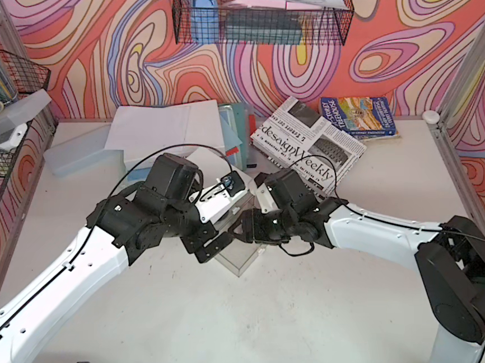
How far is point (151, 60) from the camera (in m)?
1.11
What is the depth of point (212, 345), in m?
0.84
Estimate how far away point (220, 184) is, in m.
0.65
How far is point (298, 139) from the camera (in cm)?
108.6
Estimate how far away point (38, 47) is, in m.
1.07
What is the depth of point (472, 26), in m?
1.04
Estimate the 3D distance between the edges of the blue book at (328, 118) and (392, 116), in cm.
18.2
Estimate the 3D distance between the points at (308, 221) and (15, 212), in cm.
79.0
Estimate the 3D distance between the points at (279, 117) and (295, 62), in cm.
16.1
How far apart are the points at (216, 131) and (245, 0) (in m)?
0.40
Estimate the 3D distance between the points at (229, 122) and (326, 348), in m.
0.62
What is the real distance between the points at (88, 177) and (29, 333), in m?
0.72
